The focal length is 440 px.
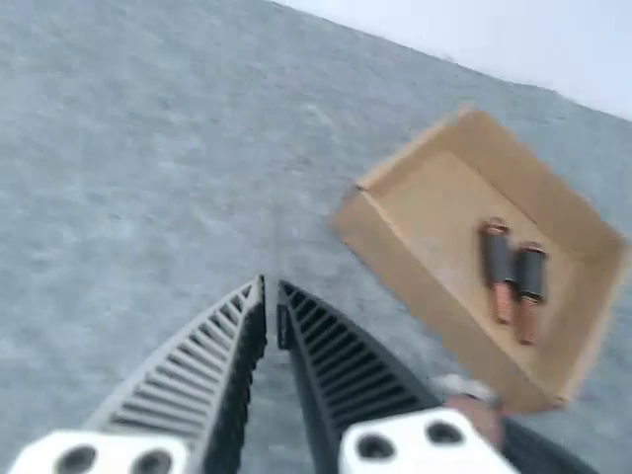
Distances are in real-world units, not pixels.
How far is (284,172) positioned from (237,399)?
0.576 ft

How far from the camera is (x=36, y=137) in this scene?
0.726 ft

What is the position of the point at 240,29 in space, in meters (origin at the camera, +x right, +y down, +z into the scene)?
(-0.050, -0.141, 0.297)

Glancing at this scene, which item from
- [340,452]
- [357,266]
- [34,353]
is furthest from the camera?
[357,266]

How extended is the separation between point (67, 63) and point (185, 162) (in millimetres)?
87

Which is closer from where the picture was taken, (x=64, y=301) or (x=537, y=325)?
(x=64, y=301)

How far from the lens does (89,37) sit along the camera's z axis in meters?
0.259

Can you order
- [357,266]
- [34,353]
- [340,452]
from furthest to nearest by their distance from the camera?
[357,266] > [34,353] > [340,452]

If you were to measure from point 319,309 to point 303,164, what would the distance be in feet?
0.519

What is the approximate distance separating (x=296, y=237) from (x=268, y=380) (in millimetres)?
75

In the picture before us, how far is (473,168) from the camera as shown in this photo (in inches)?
12.43

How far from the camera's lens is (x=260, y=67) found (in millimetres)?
286

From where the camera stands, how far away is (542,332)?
0.860ft

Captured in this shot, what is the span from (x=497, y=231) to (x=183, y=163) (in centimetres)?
19.2

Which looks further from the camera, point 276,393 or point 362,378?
point 276,393

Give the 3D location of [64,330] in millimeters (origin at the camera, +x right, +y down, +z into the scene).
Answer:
(-104, 37, 186)

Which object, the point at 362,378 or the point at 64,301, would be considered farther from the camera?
the point at 64,301

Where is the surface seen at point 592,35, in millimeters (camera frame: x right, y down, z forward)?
(238, -177, 382)

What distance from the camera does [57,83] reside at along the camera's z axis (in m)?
0.239

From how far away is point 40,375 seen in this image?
17.6 centimetres

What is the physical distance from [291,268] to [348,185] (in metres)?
0.066

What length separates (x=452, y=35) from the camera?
38.8 cm

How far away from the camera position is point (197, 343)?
101mm
